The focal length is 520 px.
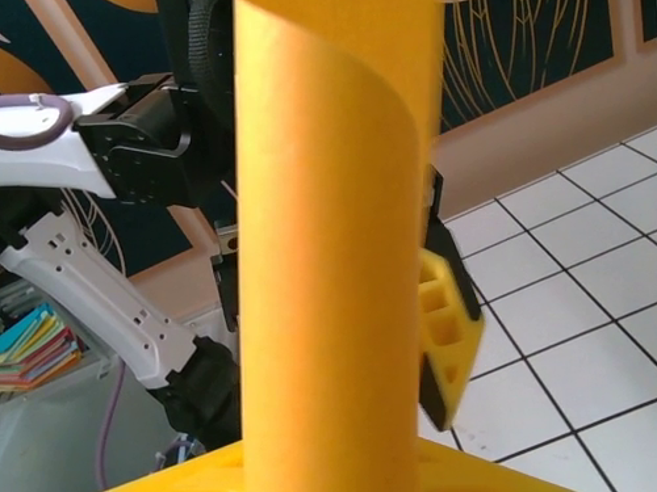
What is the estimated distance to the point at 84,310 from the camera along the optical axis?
473mm

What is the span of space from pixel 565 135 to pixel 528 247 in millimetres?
247

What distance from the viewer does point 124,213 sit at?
78.8cm

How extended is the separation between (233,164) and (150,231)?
21.79 inches

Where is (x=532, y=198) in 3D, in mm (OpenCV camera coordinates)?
(299, -69, 766)

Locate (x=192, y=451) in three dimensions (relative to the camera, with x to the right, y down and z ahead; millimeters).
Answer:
(-169, 256, 630)

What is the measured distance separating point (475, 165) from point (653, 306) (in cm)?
36.0

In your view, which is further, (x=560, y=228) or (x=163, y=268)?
(x=163, y=268)

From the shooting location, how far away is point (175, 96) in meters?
0.266

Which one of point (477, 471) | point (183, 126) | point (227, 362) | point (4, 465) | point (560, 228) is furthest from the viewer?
point (4, 465)

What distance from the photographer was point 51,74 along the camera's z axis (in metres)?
0.692

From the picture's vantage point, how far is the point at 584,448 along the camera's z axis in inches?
17.76

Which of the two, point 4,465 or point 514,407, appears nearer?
point 514,407

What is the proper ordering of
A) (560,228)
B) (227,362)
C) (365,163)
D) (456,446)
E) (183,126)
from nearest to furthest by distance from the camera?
1. (365,163)
2. (183,126)
3. (456,446)
4. (227,362)
5. (560,228)

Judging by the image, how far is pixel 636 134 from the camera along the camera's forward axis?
2.635 feet

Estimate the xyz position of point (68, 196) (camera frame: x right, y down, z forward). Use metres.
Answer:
(-0.385, -0.074, 0.761)

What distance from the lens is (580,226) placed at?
0.676 m

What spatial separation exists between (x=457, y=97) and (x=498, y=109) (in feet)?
0.223

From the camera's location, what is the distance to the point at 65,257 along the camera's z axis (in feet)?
1.517

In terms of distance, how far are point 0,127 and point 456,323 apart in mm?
334

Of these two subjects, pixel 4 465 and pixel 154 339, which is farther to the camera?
pixel 4 465

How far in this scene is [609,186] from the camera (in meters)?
0.718

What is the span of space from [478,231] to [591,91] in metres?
0.282
